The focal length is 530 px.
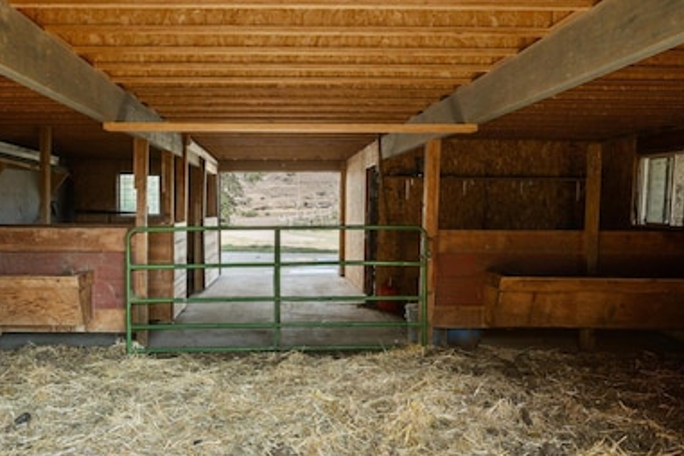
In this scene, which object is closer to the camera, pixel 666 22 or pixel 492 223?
pixel 666 22

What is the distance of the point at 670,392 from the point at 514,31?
3060 millimetres

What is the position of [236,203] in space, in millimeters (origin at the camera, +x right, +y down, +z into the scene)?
(-5225, -1144, 25327)

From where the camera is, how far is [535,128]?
701 cm

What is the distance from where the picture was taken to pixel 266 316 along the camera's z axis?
22.3 feet

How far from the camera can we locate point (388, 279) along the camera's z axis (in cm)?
750

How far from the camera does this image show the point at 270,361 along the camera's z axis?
4.65 meters

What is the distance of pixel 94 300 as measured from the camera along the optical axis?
197 inches

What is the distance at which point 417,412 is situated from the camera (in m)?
3.51

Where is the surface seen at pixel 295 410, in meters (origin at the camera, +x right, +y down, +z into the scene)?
(-0.33, 1.24, 3.53)

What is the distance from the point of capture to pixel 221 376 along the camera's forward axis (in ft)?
13.7

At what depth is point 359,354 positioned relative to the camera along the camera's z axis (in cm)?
492

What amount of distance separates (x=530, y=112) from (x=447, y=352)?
2.63m

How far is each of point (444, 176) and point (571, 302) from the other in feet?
10.2

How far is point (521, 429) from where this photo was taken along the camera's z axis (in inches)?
135

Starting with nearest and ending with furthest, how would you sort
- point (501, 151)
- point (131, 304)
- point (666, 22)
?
point (666, 22) < point (131, 304) < point (501, 151)

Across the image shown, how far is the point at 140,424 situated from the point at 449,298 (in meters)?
3.40

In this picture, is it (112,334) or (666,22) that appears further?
(112,334)

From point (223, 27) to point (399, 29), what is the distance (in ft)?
3.16

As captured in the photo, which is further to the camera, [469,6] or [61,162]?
[61,162]

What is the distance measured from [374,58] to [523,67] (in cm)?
94

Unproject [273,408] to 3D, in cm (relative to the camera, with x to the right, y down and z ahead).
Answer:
(-48, 124, 355)

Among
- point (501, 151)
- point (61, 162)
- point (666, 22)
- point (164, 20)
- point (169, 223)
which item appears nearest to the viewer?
point (666, 22)
